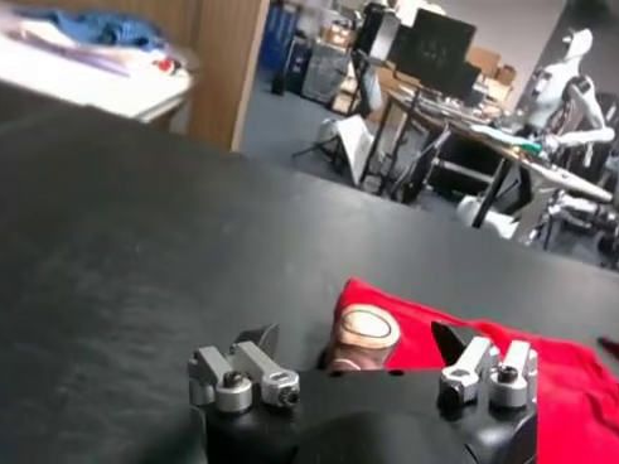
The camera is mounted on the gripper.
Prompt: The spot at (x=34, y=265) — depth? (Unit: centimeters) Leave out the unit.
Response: 27.7

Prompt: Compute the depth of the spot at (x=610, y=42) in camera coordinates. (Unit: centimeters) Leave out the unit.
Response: 534.8

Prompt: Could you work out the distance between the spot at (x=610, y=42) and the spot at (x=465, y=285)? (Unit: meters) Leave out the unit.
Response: 6.851

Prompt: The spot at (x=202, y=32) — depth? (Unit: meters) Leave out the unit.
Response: 1.186

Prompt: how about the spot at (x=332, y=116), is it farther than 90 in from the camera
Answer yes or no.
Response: yes

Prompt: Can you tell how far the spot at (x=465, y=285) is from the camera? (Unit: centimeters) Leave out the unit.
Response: 44.5

